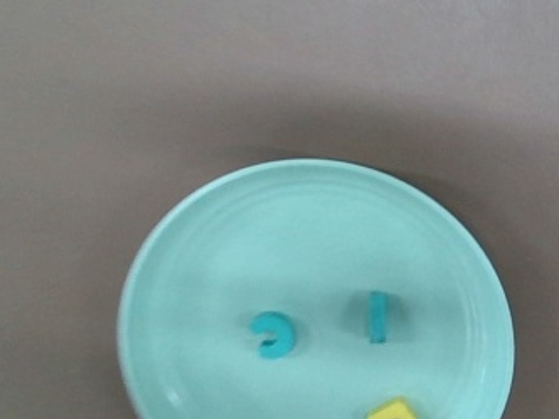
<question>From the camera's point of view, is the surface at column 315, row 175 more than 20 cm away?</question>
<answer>yes</answer>
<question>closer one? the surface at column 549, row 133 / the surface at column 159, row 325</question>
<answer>the surface at column 549, row 133</answer>
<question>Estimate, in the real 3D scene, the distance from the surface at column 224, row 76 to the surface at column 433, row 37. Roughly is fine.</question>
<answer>10 cm</answer>
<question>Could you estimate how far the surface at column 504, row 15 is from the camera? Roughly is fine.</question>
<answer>29 cm</answer>
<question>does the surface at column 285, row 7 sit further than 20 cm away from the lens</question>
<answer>yes</answer>
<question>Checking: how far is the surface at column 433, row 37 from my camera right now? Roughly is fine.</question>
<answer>30 cm</answer>
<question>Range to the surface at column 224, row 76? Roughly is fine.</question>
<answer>33 cm</answer>
